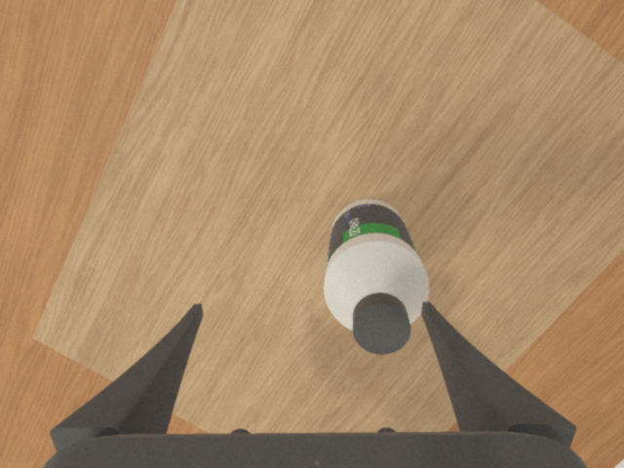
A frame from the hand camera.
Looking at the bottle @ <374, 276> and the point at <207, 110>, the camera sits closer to the bottle @ <374, 276>.
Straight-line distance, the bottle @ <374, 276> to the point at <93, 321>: 31.6 centimeters.
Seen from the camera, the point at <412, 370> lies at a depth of 39.4 centimeters.
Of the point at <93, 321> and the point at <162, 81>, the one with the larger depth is the point at <93, 321>.
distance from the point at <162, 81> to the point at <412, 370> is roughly 34.2 centimeters
